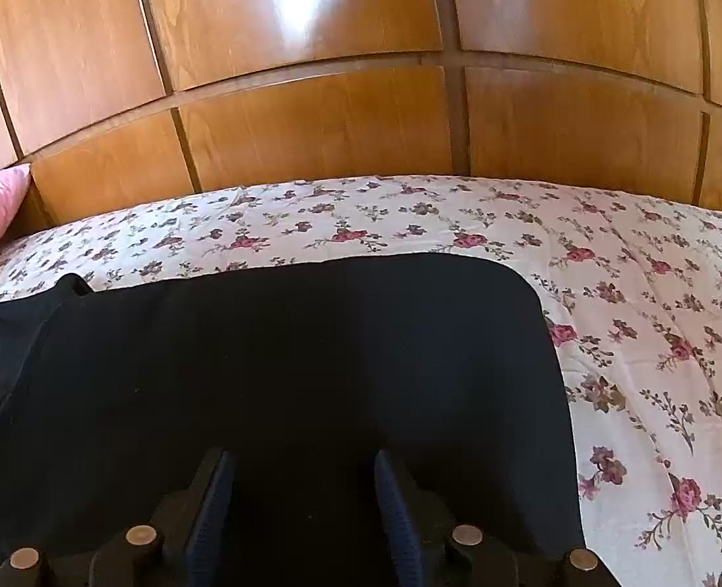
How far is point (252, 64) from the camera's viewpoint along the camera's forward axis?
17.98 inches

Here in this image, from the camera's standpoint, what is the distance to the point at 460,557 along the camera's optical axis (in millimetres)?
64

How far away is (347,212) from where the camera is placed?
38.3 cm

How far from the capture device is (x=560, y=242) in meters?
0.318

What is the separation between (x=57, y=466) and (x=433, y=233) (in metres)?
0.308

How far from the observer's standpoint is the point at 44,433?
129 millimetres

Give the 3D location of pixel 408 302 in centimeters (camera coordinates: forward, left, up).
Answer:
(17.5, -2.1, -0.3)

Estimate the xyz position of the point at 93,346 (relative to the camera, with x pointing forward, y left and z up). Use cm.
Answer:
(16.6, 13.0, -2.3)

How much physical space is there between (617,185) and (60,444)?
0.639 m

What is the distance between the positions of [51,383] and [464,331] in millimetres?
192

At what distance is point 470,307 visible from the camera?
171mm

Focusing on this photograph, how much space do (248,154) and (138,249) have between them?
22.3cm

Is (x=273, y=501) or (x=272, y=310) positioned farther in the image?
(x=272, y=310)

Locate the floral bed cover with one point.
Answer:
[665, 319]

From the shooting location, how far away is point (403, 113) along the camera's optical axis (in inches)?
18.73

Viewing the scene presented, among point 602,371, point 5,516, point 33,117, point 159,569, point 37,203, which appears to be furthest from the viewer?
point 37,203

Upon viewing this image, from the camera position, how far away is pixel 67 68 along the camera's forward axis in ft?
1.476

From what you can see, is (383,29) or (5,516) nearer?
(5,516)
